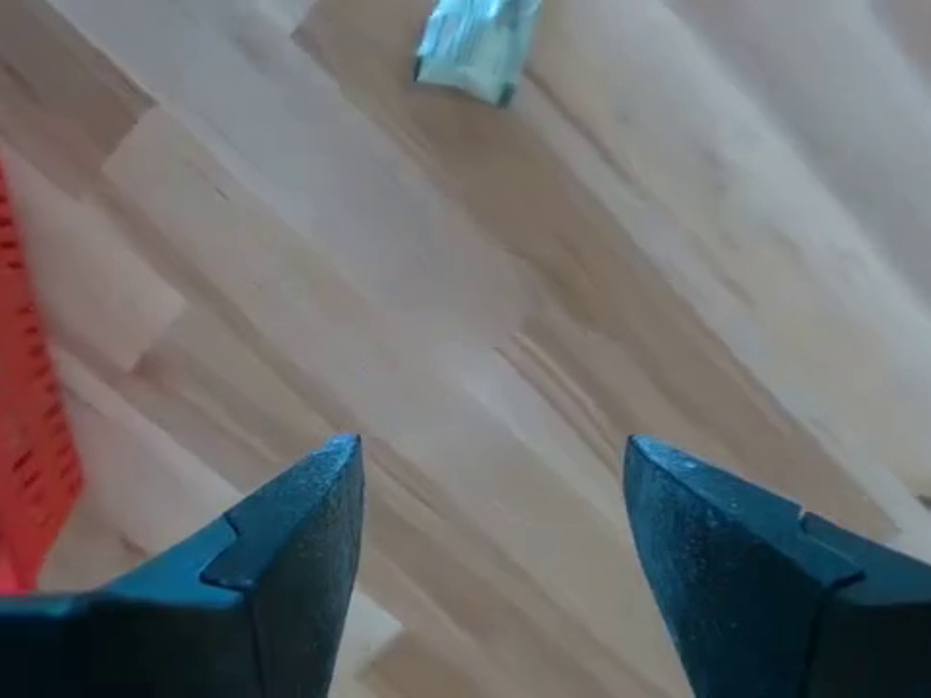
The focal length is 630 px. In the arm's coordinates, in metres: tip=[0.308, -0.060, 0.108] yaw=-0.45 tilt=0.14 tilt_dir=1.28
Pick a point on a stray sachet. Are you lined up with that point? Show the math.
Stray sachet: pixel (481, 30)
Where the gripper would land: (479, 330)
Offset right in the picture: about -0.001 m
Offset up in the picture: about 0.097 m
Picture right, in the arm's axes = (cos(yaw), sin(yaw)) = (cos(-0.45), sin(-0.45)) = (0.900, -0.435)
Picture up, in the arm's axes = (-sin(yaw), cos(yaw)) = (0.435, 0.900)
Move = offset right * picture right + offset up * picture up = -0.001 * (0.900, -0.435) + 0.097 * (0.435, 0.900) = (0.041, 0.088) m
Goal = tip + move = (0.308, -0.060) + (0.041, 0.088) = (0.349, 0.028) m
Length of the move = sqrt(0.041^2 + 0.088^2) = 0.097 m
Lined up (within 0.02 m)? 0.097 >= 0.02, so no
